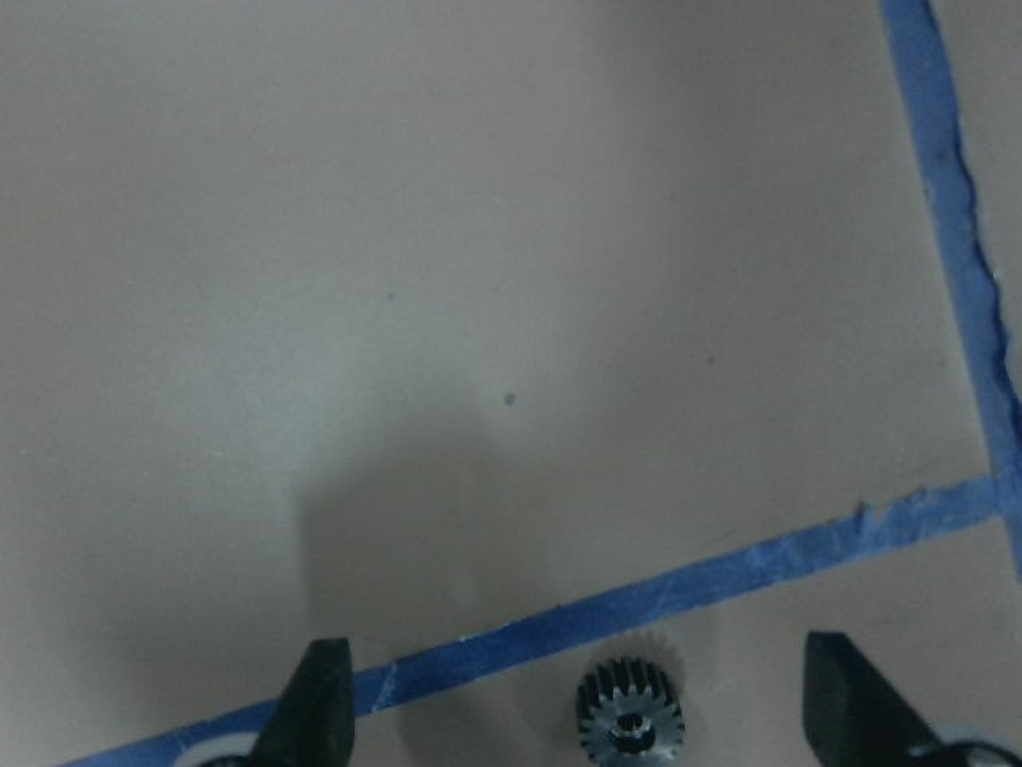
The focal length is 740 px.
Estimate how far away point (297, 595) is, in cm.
15.9
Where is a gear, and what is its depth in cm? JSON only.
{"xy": [626, 707], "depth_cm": 15.3}
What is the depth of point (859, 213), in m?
0.144
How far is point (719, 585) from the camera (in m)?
0.157
